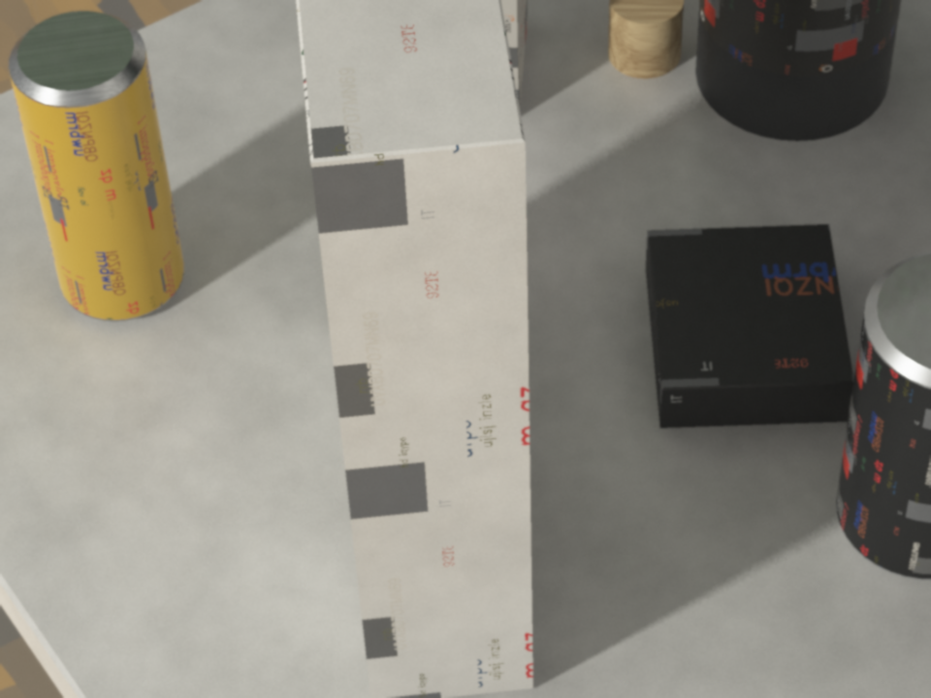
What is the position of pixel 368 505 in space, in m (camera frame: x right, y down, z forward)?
(-0.032, 0.052, 0.801)

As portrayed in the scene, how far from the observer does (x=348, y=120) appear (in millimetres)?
685

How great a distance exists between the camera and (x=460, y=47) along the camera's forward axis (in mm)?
703

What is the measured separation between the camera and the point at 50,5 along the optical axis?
2.257m

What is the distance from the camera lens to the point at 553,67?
111.2 centimetres

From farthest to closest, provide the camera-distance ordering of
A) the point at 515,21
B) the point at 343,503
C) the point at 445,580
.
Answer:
the point at 515,21
the point at 343,503
the point at 445,580

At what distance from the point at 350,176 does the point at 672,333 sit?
317 millimetres

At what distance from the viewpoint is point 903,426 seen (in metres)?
0.858

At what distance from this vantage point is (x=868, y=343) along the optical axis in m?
0.852

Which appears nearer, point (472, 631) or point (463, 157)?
point (463, 157)

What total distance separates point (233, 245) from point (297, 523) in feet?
0.498

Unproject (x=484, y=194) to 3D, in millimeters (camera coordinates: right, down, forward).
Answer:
(5, -44, 693)

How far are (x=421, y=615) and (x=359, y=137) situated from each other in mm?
232

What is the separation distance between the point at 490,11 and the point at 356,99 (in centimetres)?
5.3

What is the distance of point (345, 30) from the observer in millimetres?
709

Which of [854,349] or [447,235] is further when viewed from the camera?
[854,349]

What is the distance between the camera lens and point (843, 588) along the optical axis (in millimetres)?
924
